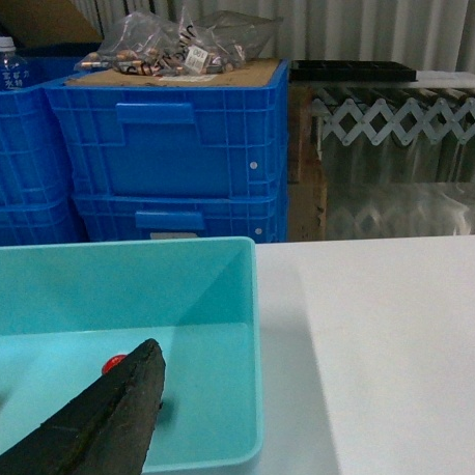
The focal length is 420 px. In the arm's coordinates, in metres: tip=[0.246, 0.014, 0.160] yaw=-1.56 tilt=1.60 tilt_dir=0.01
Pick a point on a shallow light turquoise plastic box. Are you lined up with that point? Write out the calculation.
Shallow light turquoise plastic box: pixel (40, 313)
Where the gripper would land, going straight down: below the picture
Gap right in the picture ~ -0.255 m
Gap up in the picture ~ 0.256 m
Picture right, in the arm's axes = (cos(yaw), sin(yaw)) = (cos(-1.56), sin(-1.56)) = (0.011, -1.000)
Picture up, in the arm's axes = (-sin(yaw), cos(yaw)) = (1.000, 0.011)
Move = gap right * picture right + gap up * picture up = -0.255 * (0.011, -1.000) + 0.256 * (1.000, 0.011) = (0.253, 0.258) m
Goal = tip + move = (0.246, 0.014) + (0.253, 0.258) = (0.499, 0.272) m
Distance to move = sqrt(0.253**2 + 0.258**2) = 0.361 m
Lined up (within 0.02 m)? 0.361 >= 0.02, so no
